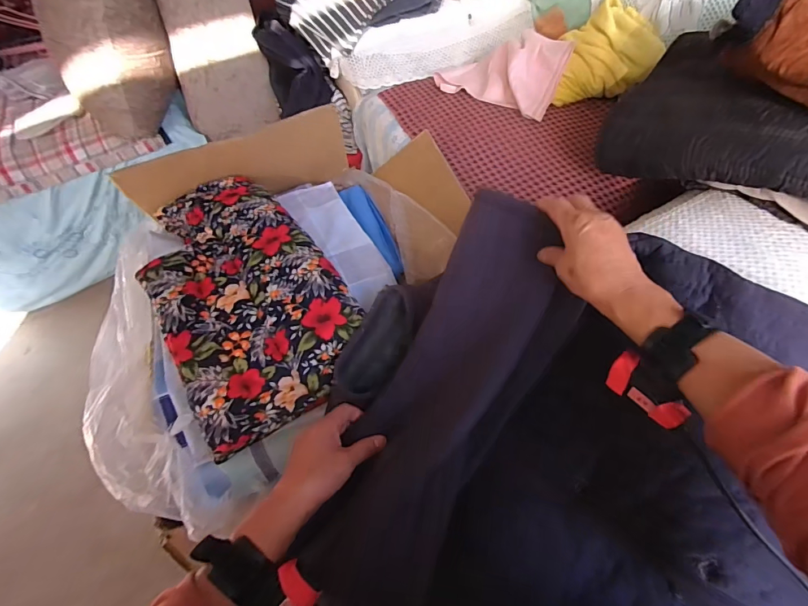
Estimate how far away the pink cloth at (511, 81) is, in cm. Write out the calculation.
Endpoints: (435, 74), (547, 108)
Actual size: about 25.4 cm
Size in pixels = sqrt((547 - 435)^2 + (108 - 74)^2) = 117 px
Focal length: about 410 px
Depth = focal length * actual size / size in pixels = 410 * 25.4 / 117 = 89.0 cm
